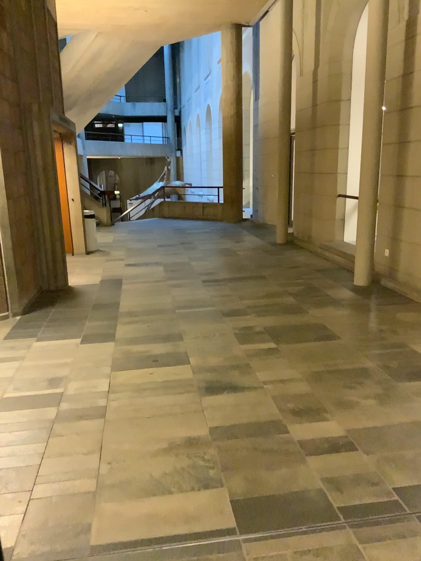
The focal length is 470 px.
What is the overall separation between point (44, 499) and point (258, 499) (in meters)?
0.98

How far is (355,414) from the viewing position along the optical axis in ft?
9.20

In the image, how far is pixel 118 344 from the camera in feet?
13.2

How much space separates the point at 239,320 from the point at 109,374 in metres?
1.57

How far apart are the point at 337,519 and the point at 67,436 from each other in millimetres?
1498

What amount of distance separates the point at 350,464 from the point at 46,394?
6.49ft

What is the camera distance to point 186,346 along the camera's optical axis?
12.9ft

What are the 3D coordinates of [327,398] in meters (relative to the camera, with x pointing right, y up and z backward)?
(0.75, -0.80, -2.99)

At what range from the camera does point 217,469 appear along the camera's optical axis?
2.32 metres

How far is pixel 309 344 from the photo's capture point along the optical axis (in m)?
3.92

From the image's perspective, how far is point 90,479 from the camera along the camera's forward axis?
226 centimetres

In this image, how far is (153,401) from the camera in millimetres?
3012

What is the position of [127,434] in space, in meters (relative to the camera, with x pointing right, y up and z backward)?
(-0.47, -0.90, -2.64)

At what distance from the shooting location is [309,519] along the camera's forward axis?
1977 millimetres

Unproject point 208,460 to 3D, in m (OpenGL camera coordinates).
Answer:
(-0.01, -0.96, -2.39)

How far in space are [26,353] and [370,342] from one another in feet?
9.42

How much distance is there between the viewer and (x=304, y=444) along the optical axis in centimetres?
251

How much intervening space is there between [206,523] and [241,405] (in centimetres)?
101
